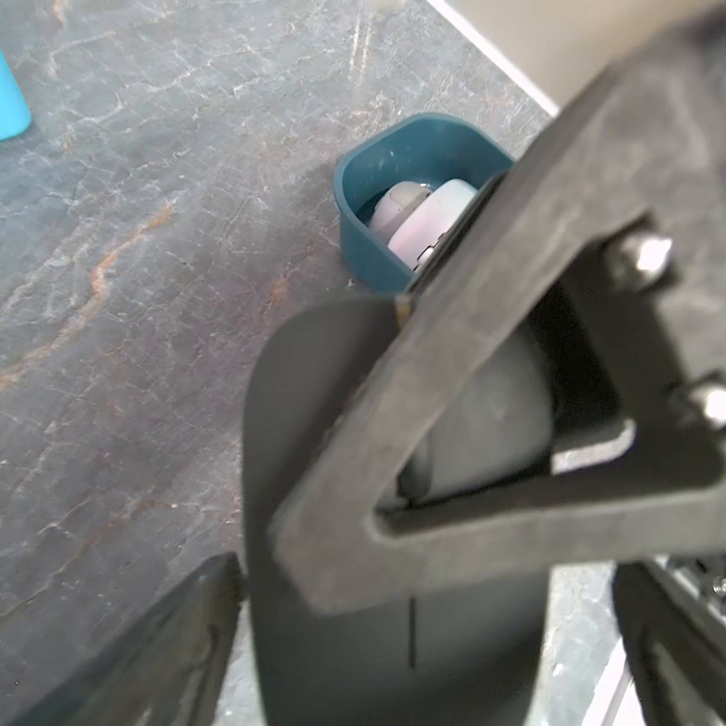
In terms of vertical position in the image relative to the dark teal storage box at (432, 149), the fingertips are further down.
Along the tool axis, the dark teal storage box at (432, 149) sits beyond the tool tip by 338 mm.
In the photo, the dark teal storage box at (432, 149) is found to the right of the gripper.
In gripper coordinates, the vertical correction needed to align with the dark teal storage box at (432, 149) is 75 mm up.
